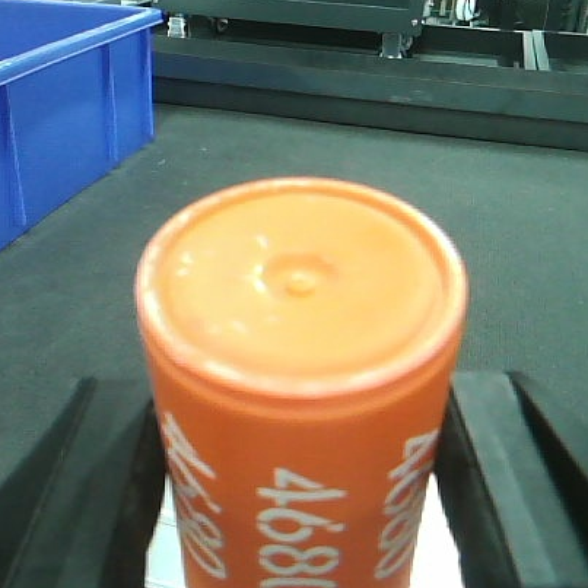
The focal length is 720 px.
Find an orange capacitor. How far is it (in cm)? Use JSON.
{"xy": [301, 383], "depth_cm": 8.1}
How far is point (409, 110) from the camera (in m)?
1.015
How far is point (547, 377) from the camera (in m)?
0.539
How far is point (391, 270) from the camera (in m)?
0.095
